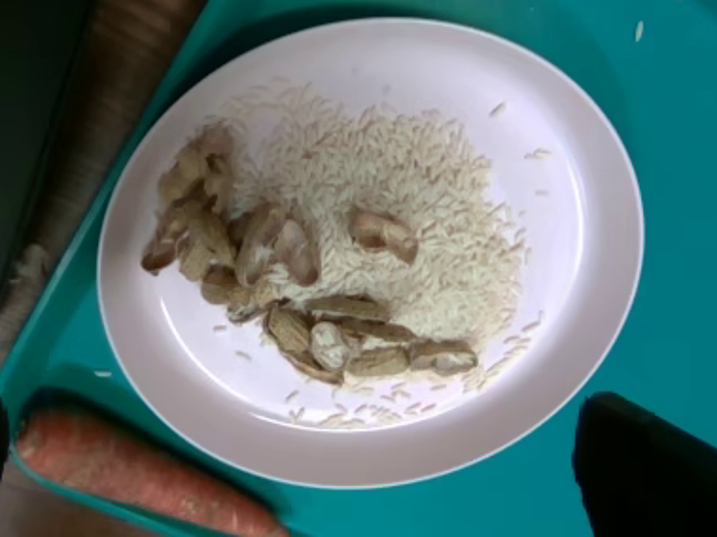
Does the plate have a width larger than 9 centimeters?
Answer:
Yes
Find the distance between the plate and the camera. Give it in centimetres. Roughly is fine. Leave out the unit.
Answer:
24
